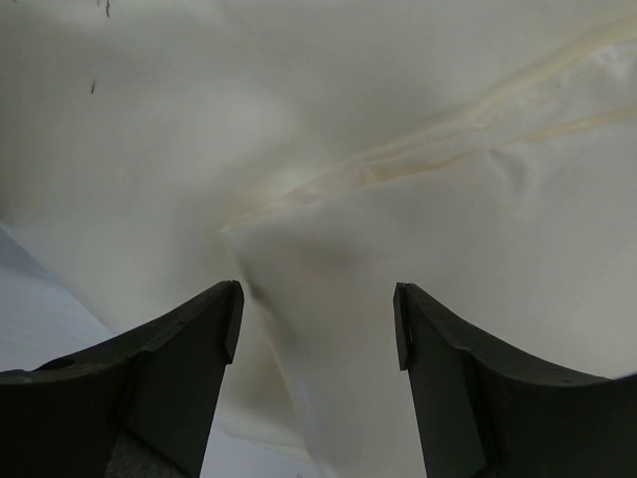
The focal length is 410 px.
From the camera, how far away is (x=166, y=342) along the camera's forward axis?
92mm

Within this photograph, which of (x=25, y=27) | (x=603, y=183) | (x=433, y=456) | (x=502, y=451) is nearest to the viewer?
(x=502, y=451)

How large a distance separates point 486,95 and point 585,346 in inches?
5.40

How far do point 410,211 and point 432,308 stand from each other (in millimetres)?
71

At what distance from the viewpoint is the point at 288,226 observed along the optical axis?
0.573ft

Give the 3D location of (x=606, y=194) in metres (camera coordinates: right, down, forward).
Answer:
(0.131, -0.020, 0.181)

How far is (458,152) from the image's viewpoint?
17.2 centimetres

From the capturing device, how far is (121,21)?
0.15 metres

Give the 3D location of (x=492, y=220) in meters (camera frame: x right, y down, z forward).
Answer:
(0.078, -0.008, 0.181)

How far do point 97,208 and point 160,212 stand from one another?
0.02 m

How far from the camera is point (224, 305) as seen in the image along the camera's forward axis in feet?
0.45

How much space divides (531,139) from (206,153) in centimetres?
13.6

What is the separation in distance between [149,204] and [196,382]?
8.5cm

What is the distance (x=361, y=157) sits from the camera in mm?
170

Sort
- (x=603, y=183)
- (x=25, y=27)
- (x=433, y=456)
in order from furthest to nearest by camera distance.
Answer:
(x=603, y=183) > (x=25, y=27) > (x=433, y=456)

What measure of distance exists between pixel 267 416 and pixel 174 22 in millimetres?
173

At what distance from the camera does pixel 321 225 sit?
17.6 cm

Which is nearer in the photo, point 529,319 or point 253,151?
point 253,151

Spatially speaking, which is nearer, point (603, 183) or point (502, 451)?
point (502, 451)

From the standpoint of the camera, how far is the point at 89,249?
0.17 meters

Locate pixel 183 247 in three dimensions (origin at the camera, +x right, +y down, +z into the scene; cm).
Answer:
(-5.6, 0.4, 17.4)

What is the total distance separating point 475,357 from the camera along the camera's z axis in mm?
78

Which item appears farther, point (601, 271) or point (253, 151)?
point (601, 271)
